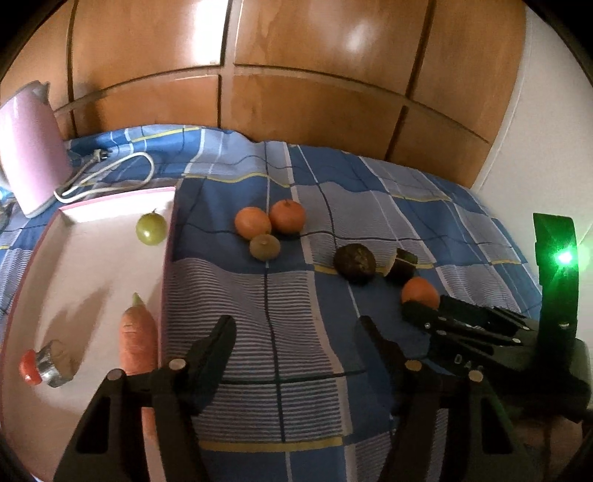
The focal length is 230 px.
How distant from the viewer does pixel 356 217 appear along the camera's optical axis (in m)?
0.291

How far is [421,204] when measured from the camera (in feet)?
1.181

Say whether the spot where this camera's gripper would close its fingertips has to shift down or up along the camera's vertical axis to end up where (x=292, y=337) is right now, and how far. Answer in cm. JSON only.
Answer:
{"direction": "down", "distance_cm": 2.5}

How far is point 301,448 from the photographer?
109mm

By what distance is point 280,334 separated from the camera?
0.541 feet

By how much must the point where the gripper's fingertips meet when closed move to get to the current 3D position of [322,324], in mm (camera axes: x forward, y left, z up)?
(51, -24, -20)

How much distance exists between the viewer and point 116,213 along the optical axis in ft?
0.711

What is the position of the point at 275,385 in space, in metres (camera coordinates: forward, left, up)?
(0.131, 0.012, -0.082)

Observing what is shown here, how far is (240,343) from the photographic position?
14.9 centimetres

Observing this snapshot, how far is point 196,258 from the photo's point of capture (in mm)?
196

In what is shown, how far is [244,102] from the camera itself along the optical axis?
0.363 meters

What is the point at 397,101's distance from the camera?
381 mm

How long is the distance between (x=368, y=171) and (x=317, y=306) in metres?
0.316

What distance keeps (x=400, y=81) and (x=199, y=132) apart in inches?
17.05

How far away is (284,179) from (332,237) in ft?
0.426

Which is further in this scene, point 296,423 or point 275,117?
point 275,117

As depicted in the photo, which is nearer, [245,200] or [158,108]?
[245,200]

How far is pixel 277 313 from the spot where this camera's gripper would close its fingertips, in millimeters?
54

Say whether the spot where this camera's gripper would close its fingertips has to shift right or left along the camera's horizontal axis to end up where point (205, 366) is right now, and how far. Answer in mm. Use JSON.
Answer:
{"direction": "left", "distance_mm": 34}

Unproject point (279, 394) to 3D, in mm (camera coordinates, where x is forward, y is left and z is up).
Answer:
(128, 9, -87)

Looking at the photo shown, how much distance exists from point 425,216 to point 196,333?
1.195 feet

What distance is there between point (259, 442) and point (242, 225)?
0.189m

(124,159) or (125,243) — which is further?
(124,159)

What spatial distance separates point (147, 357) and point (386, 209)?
0.341 meters

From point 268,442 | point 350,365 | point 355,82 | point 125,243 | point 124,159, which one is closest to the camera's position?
point 268,442

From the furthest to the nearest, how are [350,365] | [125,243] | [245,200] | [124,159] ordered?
1. [124,159]
2. [245,200]
3. [125,243]
4. [350,365]

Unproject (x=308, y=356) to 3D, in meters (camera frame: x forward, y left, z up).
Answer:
(0.152, -0.010, -0.069)
